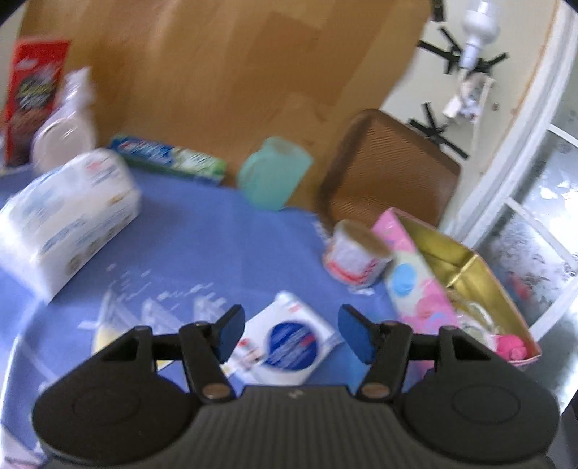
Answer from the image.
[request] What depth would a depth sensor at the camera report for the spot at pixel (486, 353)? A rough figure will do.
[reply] about 3 inches
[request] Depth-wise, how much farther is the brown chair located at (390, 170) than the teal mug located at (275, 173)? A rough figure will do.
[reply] about 5 inches
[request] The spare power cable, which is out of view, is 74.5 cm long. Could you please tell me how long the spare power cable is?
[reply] The spare power cable is 74.5 cm long.
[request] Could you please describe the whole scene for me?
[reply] A table with a blue patterned cloth holds a mix of household items, including a teal cup, a white package with a blue oval on it, a brown cylindrical object and an open pink container. A brown surface rises behind the table, and black gripper fingers reach in from the bottom of the view. Part of another robotic device, in white and black, appears at the upper right.
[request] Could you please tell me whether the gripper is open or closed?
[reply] The gripper is open.
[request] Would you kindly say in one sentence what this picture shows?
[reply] It shows a black gripper over a cluttered table with a blue patterned cloth, seen from a camera mounted near the gripper.
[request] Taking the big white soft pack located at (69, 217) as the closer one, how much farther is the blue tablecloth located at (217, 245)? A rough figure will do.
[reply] about 5 inches
